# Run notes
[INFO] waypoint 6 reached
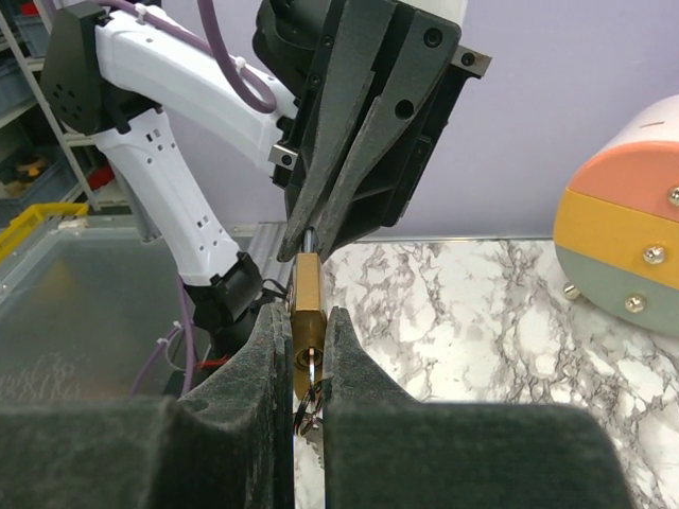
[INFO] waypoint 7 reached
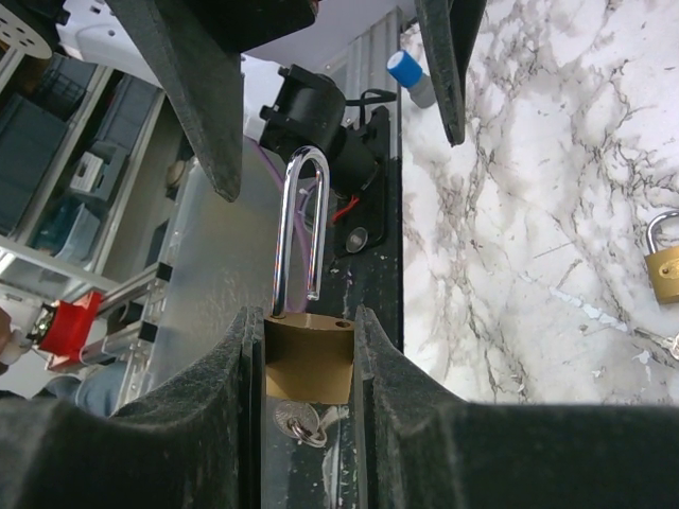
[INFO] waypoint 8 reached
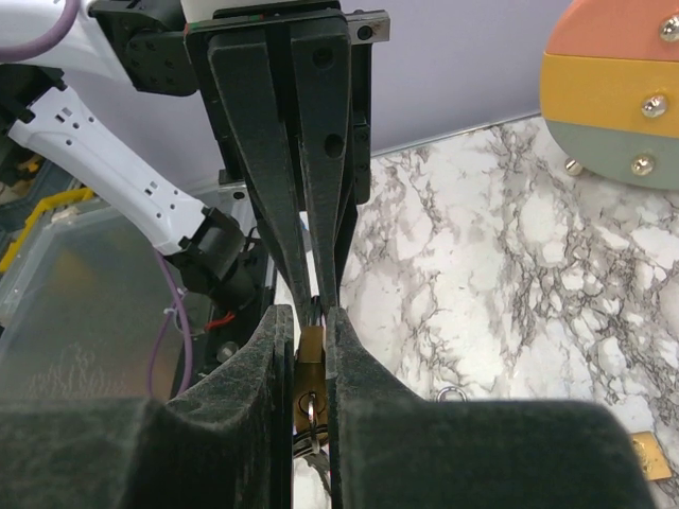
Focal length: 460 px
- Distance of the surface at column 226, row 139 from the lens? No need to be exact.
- 8 inches
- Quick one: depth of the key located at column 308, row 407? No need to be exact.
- 5 inches
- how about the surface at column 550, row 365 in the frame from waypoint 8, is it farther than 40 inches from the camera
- no
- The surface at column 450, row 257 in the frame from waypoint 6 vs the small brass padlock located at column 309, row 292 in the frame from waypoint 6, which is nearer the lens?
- the small brass padlock located at column 309, row 292 in the frame from waypoint 6
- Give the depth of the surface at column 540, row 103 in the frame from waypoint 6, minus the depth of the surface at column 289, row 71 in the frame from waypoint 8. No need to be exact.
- 20 inches
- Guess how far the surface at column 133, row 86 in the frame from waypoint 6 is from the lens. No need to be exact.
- 15 inches
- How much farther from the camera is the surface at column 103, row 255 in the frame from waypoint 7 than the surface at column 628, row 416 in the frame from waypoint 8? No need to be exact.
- 62 inches
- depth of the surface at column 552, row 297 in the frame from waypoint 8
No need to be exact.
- 20 inches
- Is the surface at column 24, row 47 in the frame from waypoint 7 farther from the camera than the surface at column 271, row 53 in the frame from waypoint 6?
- yes
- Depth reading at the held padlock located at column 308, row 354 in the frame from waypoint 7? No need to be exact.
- 5 inches
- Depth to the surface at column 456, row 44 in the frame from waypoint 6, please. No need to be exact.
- 8 inches
